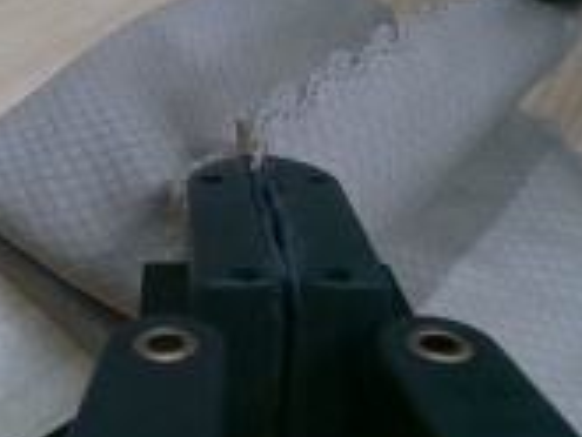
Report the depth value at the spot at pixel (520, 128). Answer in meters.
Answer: 0.193
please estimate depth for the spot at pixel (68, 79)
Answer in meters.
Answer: 0.145
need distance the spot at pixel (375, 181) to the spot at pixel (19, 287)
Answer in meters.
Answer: 0.072
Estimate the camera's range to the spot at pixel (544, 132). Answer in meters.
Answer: 0.196
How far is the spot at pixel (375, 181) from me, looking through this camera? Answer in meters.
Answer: 0.121
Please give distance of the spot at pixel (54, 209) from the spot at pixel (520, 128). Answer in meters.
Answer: 0.117
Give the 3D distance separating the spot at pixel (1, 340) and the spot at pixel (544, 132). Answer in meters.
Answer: 0.136
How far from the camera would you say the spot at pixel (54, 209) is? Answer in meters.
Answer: 0.126
